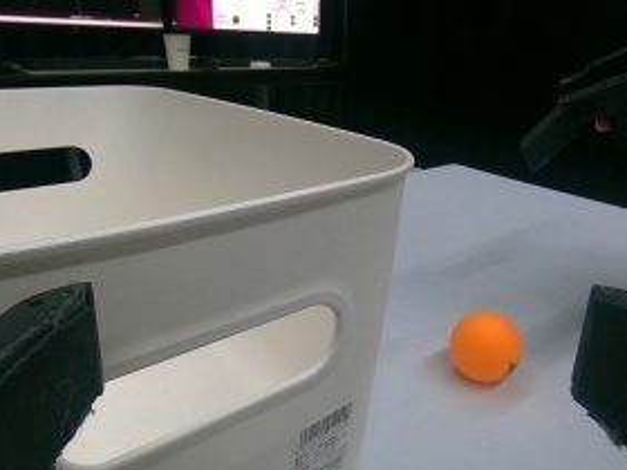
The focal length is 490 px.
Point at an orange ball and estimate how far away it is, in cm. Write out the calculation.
Location: (487, 348)
Opposite edges: (460, 322), (509, 371)
Size in the image = sqrt((509 - 460)^2 + (371 - 322)^2) = 69 px
Actual size: about 3.7 cm
Depth = focal length * actual size / size in the image = 490 * 3.7 / 69 = 26.3 cm
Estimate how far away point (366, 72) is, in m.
1.27
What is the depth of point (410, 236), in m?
0.50
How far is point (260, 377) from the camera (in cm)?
27.7
